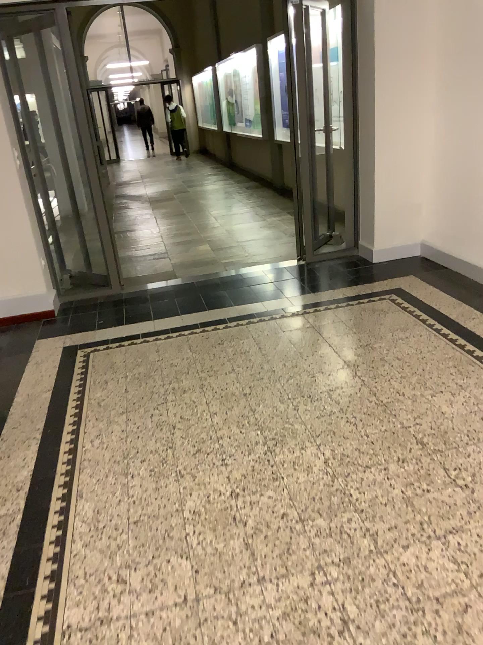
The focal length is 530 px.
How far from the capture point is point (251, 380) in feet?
9.49

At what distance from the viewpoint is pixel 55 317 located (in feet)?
13.5

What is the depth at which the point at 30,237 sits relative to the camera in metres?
4.04

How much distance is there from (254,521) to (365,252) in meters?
3.22

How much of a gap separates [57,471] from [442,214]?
3401 millimetres

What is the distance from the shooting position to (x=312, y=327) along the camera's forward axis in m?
3.46

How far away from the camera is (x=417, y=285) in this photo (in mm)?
3977

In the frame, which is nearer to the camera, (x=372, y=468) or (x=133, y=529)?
(x=133, y=529)

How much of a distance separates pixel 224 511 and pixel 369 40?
3.57m

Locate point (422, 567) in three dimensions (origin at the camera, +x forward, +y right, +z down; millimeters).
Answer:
(1653, 564, 776)

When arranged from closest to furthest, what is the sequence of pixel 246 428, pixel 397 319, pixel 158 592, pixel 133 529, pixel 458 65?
pixel 158 592
pixel 133 529
pixel 246 428
pixel 397 319
pixel 458 65

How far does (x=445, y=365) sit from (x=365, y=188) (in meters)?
2.09

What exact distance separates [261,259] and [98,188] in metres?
1.60

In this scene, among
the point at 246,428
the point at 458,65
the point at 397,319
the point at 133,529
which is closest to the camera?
the point at 133,529

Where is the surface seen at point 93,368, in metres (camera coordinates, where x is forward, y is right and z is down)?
(3.25, -0.90, 0.32)

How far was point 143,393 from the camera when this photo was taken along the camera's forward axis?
289cm

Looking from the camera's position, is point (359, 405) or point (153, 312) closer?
point (359, 405)

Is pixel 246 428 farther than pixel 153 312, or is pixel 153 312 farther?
pixel 153 312

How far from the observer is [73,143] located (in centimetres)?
411

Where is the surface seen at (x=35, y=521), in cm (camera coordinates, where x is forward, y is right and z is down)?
(201, -77, 77)

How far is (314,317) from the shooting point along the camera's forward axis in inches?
142

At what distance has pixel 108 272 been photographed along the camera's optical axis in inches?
177

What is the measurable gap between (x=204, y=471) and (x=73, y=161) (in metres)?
2.93
